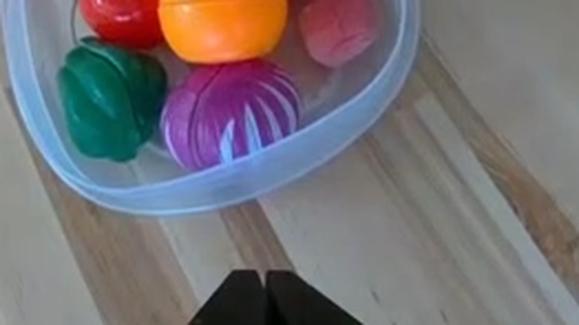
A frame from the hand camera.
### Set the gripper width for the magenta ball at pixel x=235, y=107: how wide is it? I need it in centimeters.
3.7 cm

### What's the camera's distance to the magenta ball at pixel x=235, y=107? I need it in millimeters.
276 mm

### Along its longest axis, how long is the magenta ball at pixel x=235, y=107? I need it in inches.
2.2 in

